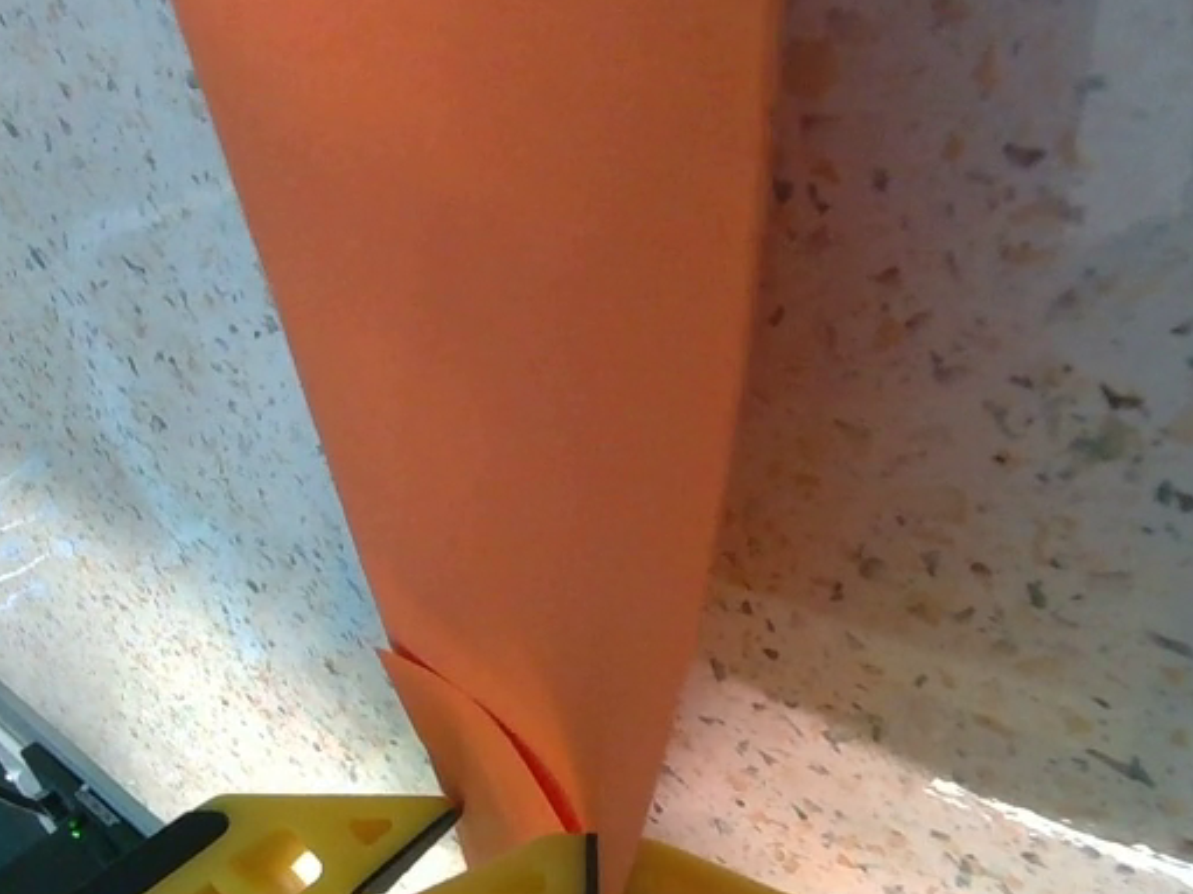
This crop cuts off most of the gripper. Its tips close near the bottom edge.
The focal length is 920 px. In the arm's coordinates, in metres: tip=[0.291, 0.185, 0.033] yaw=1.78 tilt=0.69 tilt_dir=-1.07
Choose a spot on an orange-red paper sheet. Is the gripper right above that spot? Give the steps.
Orange-red paper sheet: pixel (500, 176)
Spot straight below the gripper: (739, 729)
Offset right in the picture ≈ -0.029 m
Offset up in the picture ≈ 0.059 m
Picture right, in the arm's axes = (cos(yaw), sin(yaw)) = (cos(1.78), sin(1.78)) = (-0.208, 0.978)
Picture up, in the arm's axes = (-sin(yaw), cos(yaw)) = (-0.978, -0.208)
Move = offset right · picture right + offset up · picture up = -0.029 · (-0.208, 0.978) + 0.059 · (-0.978, -0.208) = (-0.052, -0.041) m
Goal = tip + move = (0.291, 0.185) + (-0.052, -0.041) = (0.239, 0.144) m
Distance to move = √((-0.052)² + (-0.041)²) = 0.066 m
Lined up (within 0.02 m)? 0.066 ≥ 0.02, so no
